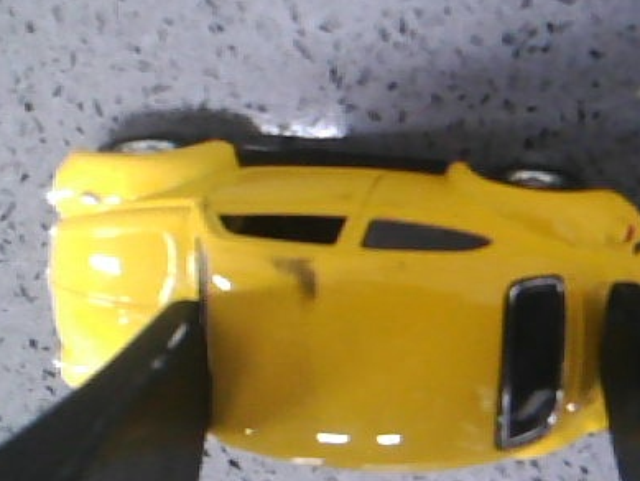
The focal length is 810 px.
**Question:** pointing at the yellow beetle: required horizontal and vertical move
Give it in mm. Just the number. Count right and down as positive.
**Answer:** -3, -9

